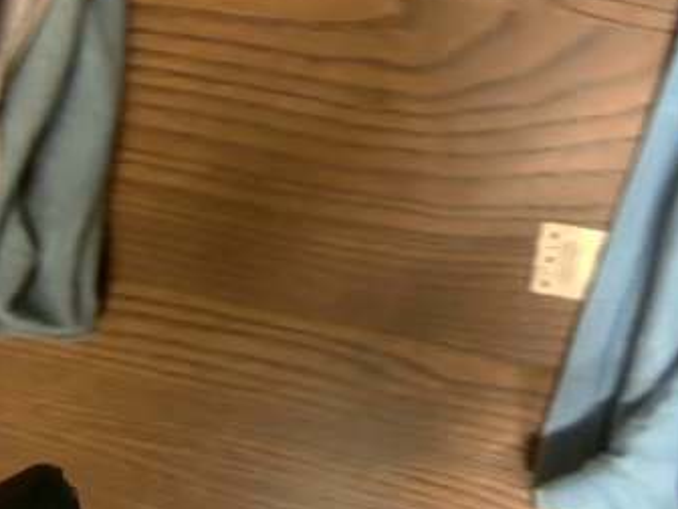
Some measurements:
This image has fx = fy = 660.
Teleop here, how wide is the small white tag at <570, 245> so I can set the jaws? [cm]
=> 2.1 centimeters
